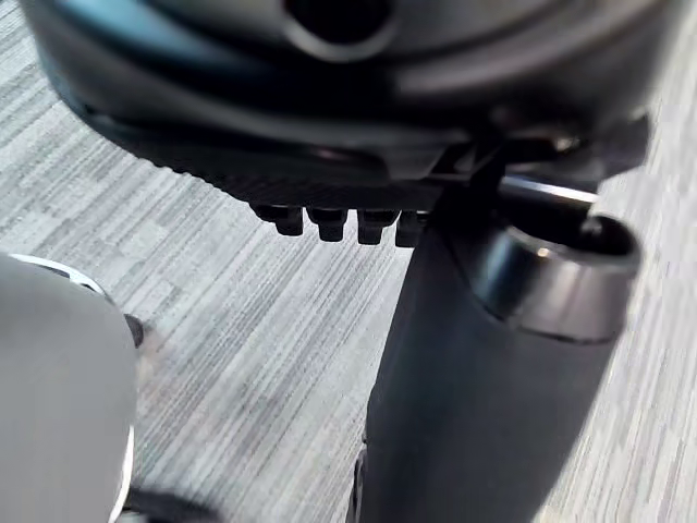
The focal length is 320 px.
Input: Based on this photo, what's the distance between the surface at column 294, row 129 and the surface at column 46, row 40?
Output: Around 4.6 cm.
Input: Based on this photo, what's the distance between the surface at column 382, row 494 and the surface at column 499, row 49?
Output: Around 7.8 cm.
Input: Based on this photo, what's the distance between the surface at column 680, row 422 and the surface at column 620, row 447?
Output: Around 33.8 cm.
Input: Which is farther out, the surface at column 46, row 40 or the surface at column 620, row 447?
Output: The surface at column 620, row 447 is the farther one.
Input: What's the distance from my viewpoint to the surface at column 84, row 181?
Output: 48.1 cm, roughly.
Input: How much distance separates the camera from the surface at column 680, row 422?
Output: I'd say 99.0 cm.
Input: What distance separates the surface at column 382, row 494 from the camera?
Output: Around 6.6 cm.
